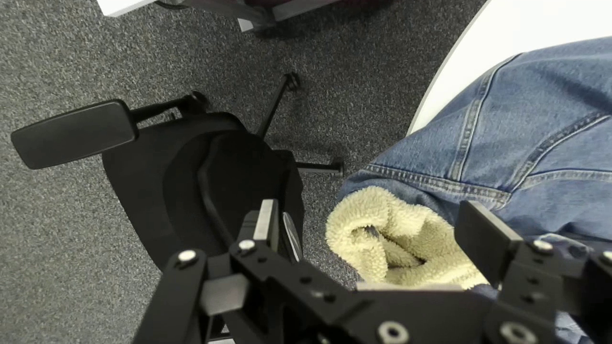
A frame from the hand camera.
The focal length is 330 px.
The distance of the denim near <530, 143> from the collar near <356, 209> is about 21.5 cm.
The distance of the point at <438, 48> from the point at <82, 168> is about 153.8 cm.
The distance of the point at <134, 18> from the point at <317, 51> is about 68.7 cm.
The distance of the point at <265, 54> from the point at <137, 311> is about 147.8 cm.
From the lens, the point at <134, 18> is about 120.6 cm away.
From the viewpoint of this photo, the collar near <356, 209> is 36.0 cm away.
The range offset of the point at <82, 168> beyond the point at <481, 145> is 107.2 cm.
